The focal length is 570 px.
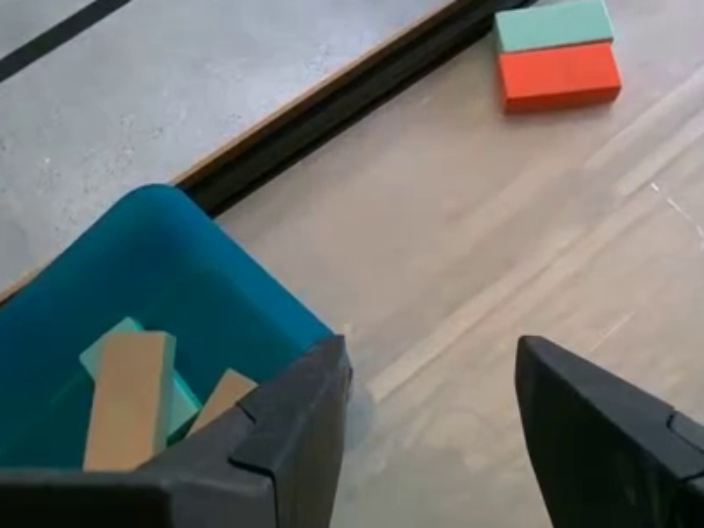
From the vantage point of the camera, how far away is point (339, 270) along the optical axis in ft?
0.949

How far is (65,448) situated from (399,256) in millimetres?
184

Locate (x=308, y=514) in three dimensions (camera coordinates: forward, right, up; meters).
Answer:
(0.075, -0.006, -0.033)

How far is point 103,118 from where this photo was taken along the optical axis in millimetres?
1372

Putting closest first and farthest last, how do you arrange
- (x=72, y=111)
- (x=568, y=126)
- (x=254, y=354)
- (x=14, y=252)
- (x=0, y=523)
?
1. (x=0, y=523)
2. (x=254, y=354)
3. (x=568, y=126)
4. (x=14, y=252)
5. (x=72, y=111)

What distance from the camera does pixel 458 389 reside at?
262 mm

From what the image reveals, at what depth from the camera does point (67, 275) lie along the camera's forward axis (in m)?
0.236

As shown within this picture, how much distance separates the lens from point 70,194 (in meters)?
1.303

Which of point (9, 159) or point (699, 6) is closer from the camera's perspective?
point (699, 6)

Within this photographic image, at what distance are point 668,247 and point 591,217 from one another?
39 millimetres

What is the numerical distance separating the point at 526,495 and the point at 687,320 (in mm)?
111

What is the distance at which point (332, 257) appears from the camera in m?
0.292

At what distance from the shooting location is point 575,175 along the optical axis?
29.3 centimetres

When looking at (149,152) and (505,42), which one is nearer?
(505,42)

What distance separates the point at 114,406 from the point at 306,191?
142 millimetres

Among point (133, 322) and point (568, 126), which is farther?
point (568, 126)

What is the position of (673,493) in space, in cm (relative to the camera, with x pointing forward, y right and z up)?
(5.6, 3.3, -2.3)

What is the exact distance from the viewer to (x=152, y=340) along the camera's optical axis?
9.90 inches

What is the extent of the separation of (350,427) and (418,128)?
16.3cm

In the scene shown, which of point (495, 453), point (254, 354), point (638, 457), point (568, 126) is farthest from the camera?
point (568, 126)

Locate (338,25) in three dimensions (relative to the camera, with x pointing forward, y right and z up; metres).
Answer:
(1.401, -0.034, 0.591)

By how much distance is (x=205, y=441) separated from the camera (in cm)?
6.6

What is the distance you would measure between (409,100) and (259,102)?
1.090 m
